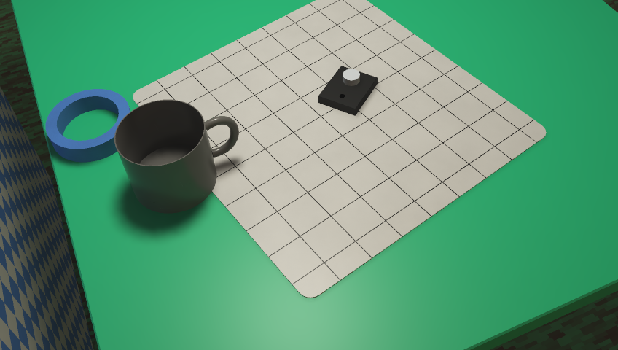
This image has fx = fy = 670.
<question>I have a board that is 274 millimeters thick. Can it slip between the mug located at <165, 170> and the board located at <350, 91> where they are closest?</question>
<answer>No.</answer>
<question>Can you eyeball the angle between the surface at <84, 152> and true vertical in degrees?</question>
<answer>1</answer>
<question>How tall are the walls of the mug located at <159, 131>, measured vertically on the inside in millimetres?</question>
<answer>74</answer>
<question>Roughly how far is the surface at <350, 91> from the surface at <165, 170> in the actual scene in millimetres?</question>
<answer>272</answer>
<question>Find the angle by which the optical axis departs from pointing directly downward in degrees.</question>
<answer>39</answer>
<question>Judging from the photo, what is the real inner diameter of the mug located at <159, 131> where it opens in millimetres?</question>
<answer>96</answer>
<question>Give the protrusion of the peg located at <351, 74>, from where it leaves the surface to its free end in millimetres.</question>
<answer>9</answer>
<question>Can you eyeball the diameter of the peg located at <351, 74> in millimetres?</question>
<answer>22</answer>
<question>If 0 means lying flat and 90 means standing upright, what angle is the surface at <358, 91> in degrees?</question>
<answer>0</answer>
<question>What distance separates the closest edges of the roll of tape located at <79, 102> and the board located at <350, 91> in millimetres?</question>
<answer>235</answer>
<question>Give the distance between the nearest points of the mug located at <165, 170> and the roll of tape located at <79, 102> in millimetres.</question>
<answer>43</answer>
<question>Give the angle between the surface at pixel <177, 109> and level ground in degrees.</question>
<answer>90</answer>
